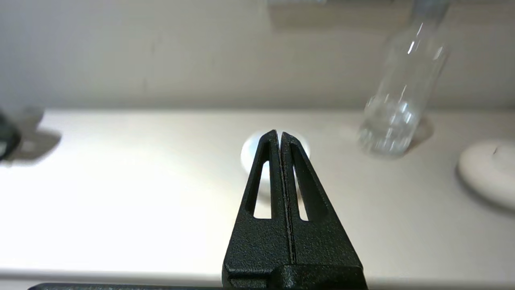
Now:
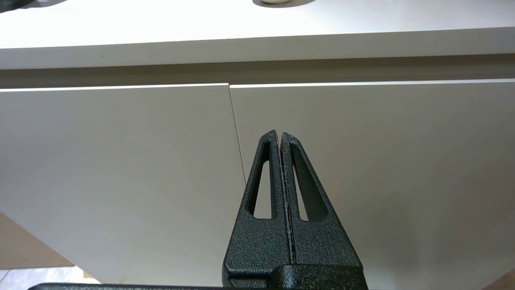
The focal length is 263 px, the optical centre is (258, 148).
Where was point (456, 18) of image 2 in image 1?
[448, 257]
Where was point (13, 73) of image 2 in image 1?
out of view
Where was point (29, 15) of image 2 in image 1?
[11, 196]
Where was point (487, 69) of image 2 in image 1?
out of view
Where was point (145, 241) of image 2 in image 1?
out of view
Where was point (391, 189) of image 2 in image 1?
out of view
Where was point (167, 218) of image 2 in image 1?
out of view
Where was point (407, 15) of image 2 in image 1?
[402, 245]
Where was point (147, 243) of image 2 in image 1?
out of view
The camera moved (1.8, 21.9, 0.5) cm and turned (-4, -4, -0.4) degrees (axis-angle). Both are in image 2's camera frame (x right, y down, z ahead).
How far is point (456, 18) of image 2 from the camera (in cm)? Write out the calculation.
In image 1: (448, 257)
Lens distortion: small
With the camera's turn undone = (448, 257) rotated by (4, 4, 0.4) degrees = (471, 243)
Parallax in y = 243 - 18 = 225 px
Pixels from centre = 243 - 148 = 95 px
Depth = (focal length * move down - pixels from centre * move ahead) / parallax = (263 * 21.9 - 95 * 0.5) / 225 = (5759.7 - 47.5) / 225 = 5712.2 / 225 = 25.4 cm
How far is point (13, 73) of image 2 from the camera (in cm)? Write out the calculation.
In image 1: out of view, so can't triangulate
Depth: about 29.8 cm
